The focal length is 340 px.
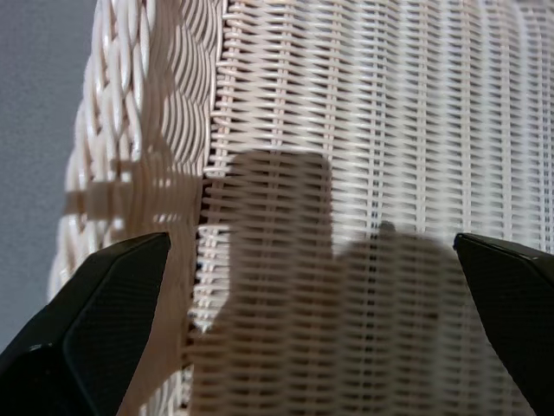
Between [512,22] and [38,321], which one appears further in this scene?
[512,22]

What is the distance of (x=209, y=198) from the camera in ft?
0.539

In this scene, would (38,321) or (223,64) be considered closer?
(38,321)

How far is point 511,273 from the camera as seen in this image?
8.2 cm

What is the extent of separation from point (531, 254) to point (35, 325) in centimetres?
10.8

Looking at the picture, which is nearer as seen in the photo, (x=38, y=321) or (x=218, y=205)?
(x=38, y=321)

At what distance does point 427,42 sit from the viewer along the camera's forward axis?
187mm

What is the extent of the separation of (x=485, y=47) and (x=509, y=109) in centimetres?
3.8

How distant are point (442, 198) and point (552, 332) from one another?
0.119 m

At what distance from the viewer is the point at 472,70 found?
0.625 ft

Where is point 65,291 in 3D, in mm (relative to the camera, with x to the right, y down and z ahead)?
(-45, 17, 73)

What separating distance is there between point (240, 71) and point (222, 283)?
0.104 m

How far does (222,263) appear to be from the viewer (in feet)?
0.531

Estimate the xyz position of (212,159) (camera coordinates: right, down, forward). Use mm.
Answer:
(-30, -25, 164)

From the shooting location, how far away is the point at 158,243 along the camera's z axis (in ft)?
0.335

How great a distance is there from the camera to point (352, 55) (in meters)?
0.180

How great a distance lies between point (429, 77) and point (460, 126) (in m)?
0.032

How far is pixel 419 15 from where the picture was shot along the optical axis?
187mm

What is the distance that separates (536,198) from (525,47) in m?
0.089

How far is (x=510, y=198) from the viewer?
0.618ft

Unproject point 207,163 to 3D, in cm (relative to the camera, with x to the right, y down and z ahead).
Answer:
(-3.2, -2.3, 16.3)
